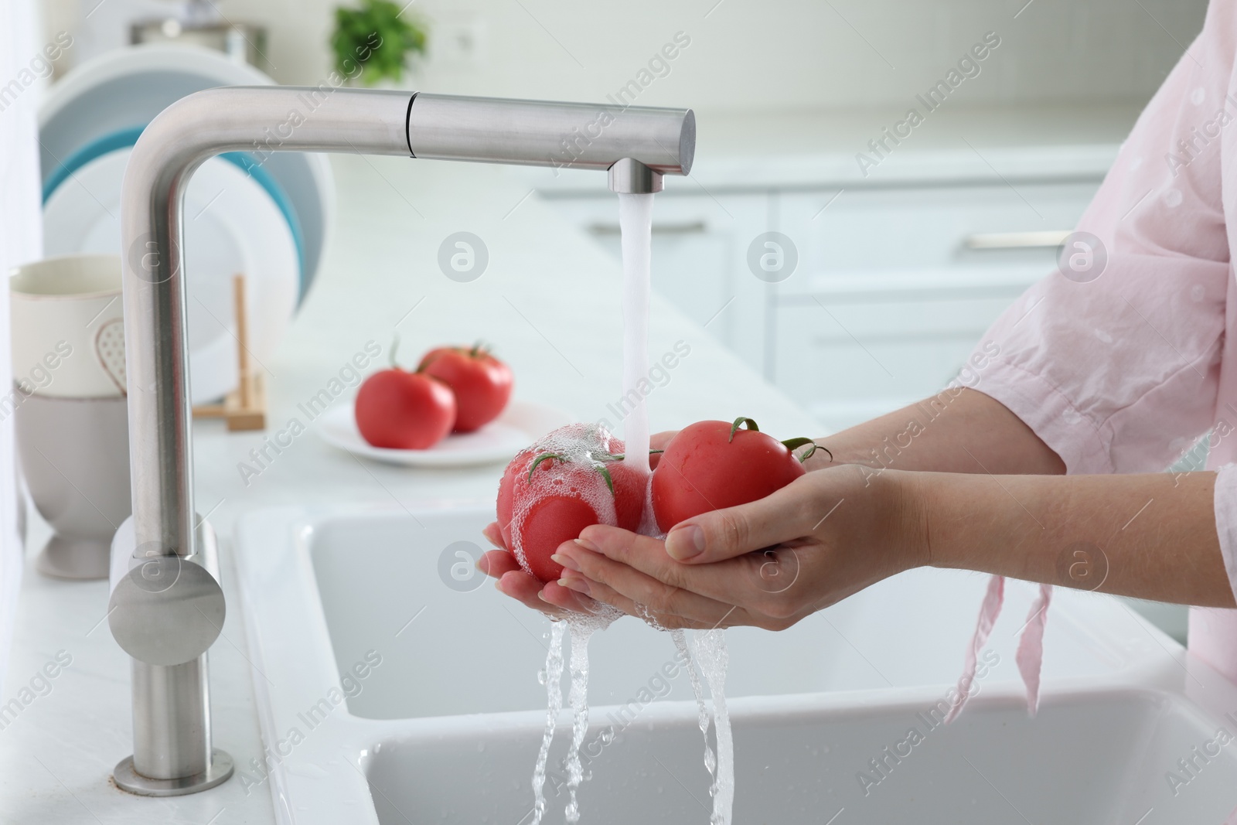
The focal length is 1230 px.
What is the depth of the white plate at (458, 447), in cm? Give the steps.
Edge pixels: (315, 424), (567, 423)
Physical size ≈ 25.1 cm
Size in pixels = sqrt((567 - 315)^2 + (424 - 423)^2) = 252 px
Distance = focal length * physical size / size in pixels = 1230 * 25.1 / 252 = 122.5 cm
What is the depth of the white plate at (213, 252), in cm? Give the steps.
Edge pixels: (80, 167), (269, 355)
Physical size ≈ 28.1 cm
Size in pixels = sqrt((269 - 80)^2 + (355 - 167)^2) = 267 px
Distance = focal length * physical size / size in pixels = 1230 * 28.1 / 267 = 129.4 cm
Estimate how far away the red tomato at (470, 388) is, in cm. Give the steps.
Edge pixels: (438, 347), (486, 424)
Physical size ≈ 9.1 cm
Size in pixels = sqrt((486 - 438)^2 + (424 - 347)^2) = 91 px
Distance = focal length * physical size / size in pixels = 1230 * 9.1 / 91 = 123.0 cm
